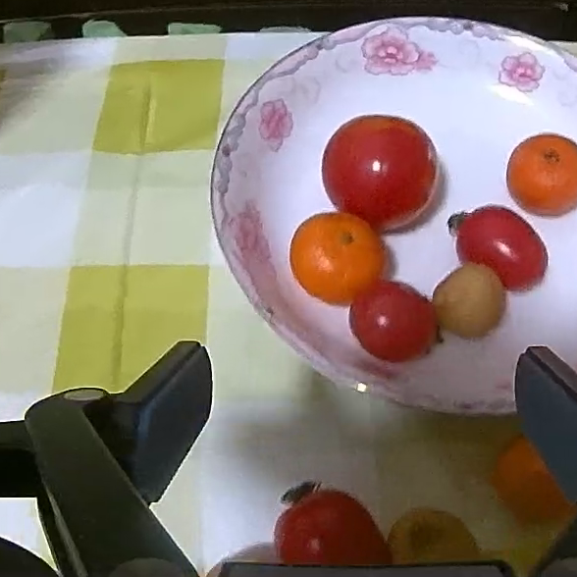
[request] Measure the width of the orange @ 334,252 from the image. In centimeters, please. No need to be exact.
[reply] around 3 cm
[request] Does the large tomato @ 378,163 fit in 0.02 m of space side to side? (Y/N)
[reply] N
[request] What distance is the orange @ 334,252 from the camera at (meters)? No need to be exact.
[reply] around 0.25 m
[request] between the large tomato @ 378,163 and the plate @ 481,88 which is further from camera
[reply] the plate
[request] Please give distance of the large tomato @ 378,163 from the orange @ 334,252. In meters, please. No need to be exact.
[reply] around 0.04 m
